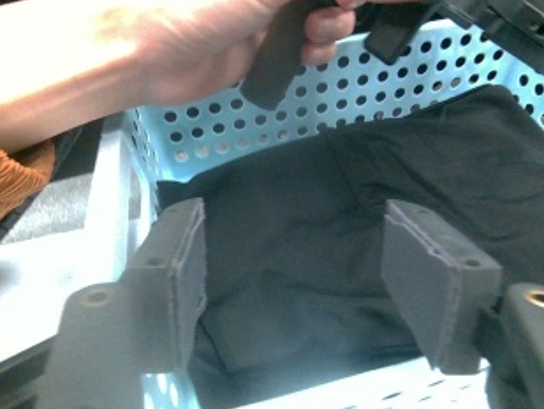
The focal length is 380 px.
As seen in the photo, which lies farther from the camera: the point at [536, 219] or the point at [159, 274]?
The point at [536, 219].
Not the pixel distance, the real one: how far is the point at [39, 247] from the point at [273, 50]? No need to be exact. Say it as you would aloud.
Twenty centimetres.
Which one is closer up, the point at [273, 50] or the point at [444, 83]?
The point at [273, 50].
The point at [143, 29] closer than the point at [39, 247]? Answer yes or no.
Yes.
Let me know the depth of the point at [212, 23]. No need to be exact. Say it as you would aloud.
Seventeen centimetres.
